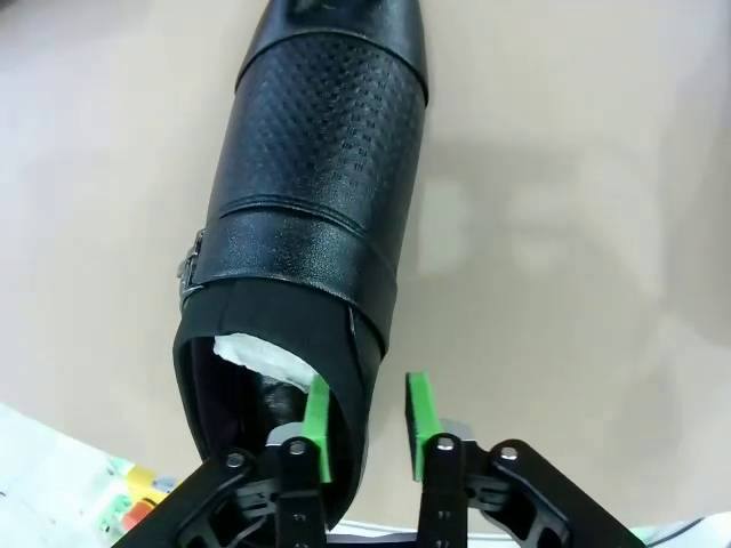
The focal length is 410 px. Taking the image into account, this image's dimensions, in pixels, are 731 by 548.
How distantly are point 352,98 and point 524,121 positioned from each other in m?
0.088

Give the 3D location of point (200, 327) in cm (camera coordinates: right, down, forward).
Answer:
(-4.9, 1.3, 11.5)

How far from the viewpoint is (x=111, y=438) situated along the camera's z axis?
10.46 inches

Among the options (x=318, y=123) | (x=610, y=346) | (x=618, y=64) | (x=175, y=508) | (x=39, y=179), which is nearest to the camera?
(x=175, y=508)

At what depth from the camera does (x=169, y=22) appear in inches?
7.23

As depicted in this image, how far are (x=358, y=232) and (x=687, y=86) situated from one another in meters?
0.190

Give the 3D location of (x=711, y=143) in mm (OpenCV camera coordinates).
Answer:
(182, -74, 154)

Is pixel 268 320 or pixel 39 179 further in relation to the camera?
pixel 39 179

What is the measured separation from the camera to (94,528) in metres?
0.382

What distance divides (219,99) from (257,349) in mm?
139

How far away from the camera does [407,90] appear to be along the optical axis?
0.472 ft

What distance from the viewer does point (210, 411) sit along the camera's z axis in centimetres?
14.1

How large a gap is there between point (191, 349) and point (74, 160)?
0.188m

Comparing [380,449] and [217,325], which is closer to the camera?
[217,325]

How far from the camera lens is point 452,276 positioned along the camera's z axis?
0.641 feet

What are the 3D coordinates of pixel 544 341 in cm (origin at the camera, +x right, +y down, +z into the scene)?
(9.0, 3.0, 19.5)

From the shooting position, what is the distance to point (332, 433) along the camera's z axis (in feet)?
0.387

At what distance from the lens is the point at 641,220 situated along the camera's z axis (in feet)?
0.566

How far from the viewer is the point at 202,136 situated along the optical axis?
19.8 cm

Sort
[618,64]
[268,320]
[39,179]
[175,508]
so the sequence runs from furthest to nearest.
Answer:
1. [39,179]
2. [618,64]
3. [268,320]
4. [175,508]

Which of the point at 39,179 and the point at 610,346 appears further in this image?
the point at 39,179

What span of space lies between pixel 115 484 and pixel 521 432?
1.678ft

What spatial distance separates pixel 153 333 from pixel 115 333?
35 mm
